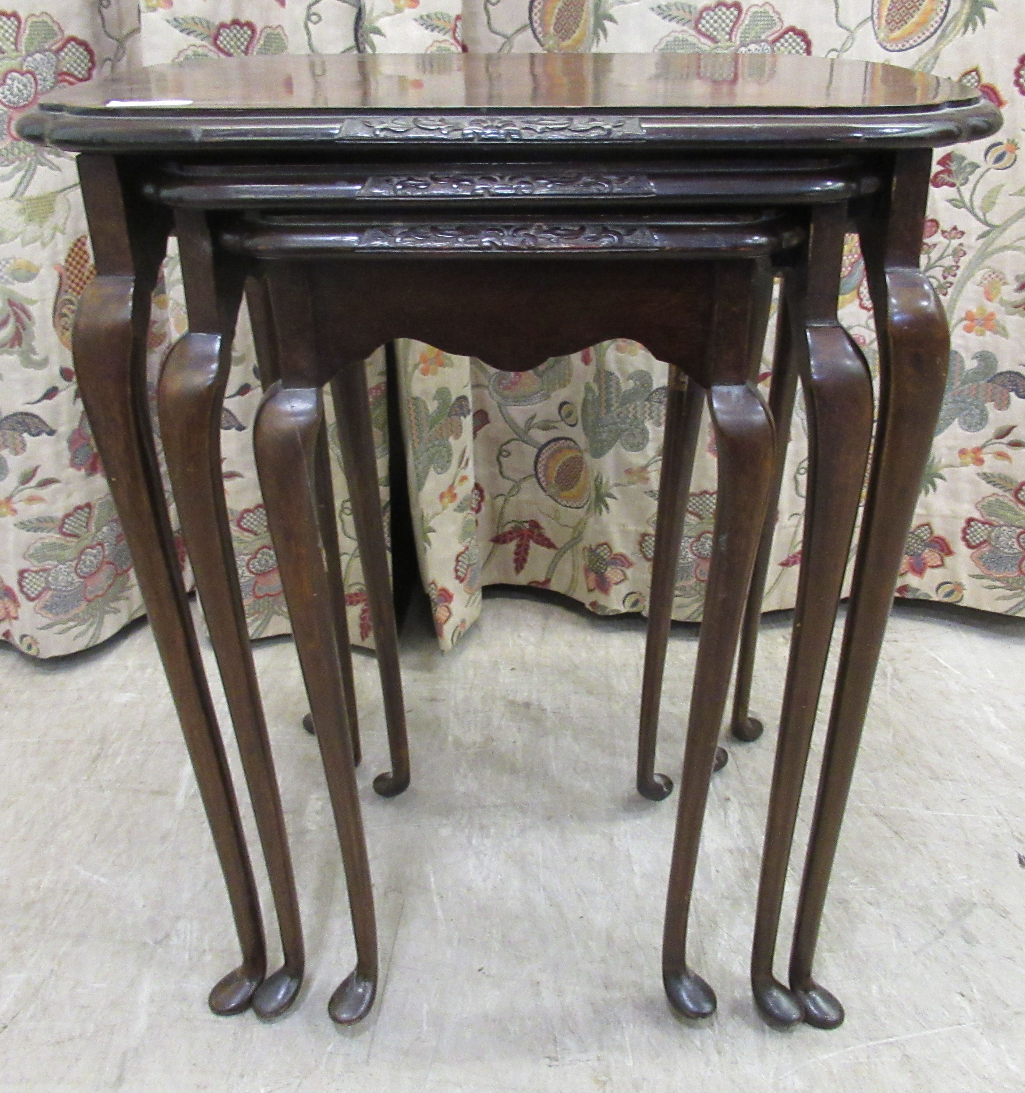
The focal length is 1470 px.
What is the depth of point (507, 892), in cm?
112.9
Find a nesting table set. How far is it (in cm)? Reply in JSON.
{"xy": [517, 290], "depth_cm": 82.4}
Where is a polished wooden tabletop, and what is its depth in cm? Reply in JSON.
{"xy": [510, 100], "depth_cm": 81.3}
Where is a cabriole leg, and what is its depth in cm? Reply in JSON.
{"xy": [882, 522], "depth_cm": 85.7}
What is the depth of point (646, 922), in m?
1.10
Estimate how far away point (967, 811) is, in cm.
120.6
